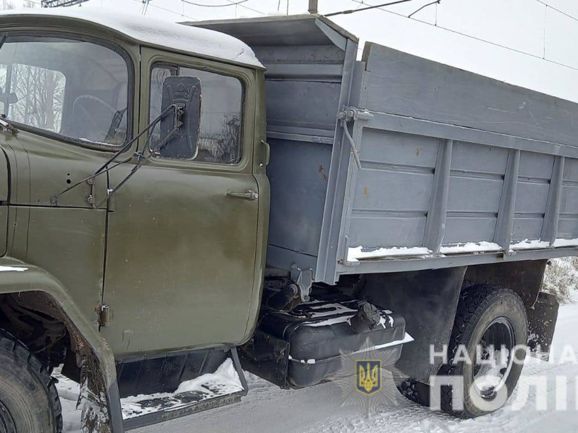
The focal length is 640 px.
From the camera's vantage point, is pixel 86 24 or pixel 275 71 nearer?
pixel 86 24

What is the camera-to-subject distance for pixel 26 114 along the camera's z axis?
114 inches

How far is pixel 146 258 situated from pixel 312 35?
161cm

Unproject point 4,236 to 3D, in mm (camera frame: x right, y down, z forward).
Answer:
(-1178, 83, 2555)

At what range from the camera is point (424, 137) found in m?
3.99

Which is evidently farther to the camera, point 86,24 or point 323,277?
point 323,277

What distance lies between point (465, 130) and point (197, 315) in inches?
83.5

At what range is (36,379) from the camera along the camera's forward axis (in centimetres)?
259

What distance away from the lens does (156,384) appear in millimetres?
3310

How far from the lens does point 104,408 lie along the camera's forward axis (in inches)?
112

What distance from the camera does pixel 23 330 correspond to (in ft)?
9.74

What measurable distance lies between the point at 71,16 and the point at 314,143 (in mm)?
1494

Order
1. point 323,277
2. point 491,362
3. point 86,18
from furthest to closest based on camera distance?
point 491,362
point 323,277
point 86,18

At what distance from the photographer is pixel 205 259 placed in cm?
329

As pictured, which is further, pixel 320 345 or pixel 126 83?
pixel 320 345

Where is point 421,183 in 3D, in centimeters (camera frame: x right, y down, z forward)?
(82, -21, 404)

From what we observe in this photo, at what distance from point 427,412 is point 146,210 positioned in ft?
10.0

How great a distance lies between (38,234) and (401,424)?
3.08 metres

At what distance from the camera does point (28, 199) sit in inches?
103

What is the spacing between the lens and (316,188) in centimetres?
369

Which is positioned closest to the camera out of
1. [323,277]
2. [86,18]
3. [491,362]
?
[86,18]

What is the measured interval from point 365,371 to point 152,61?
2561 millimetres

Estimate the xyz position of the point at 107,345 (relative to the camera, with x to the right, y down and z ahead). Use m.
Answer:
(-0.81, 0.57, 2.77)
